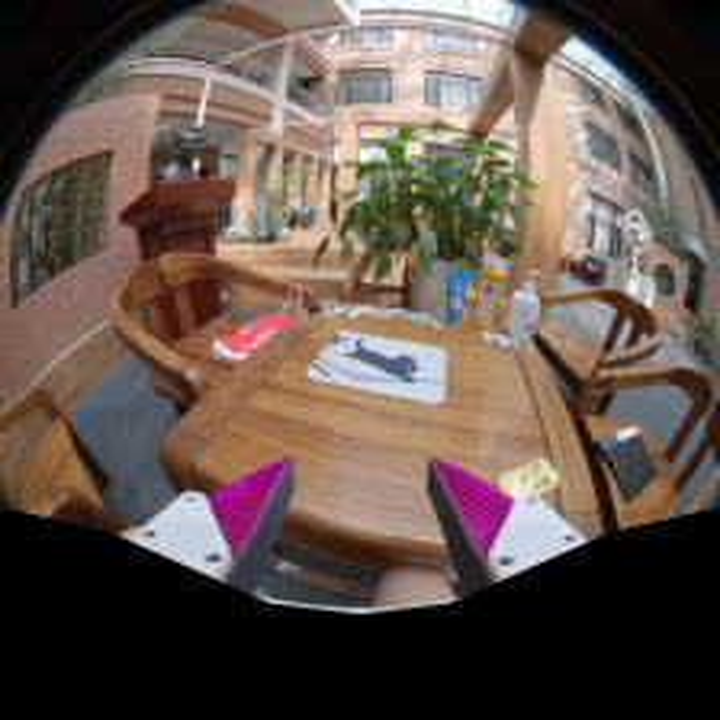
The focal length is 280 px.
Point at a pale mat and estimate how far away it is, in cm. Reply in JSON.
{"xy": [377, 371], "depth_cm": 54.4}
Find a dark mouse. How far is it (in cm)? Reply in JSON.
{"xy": [400, 361], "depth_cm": 58.2}
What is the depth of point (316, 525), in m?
0.28
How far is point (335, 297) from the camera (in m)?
1.88
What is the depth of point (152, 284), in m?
0.80
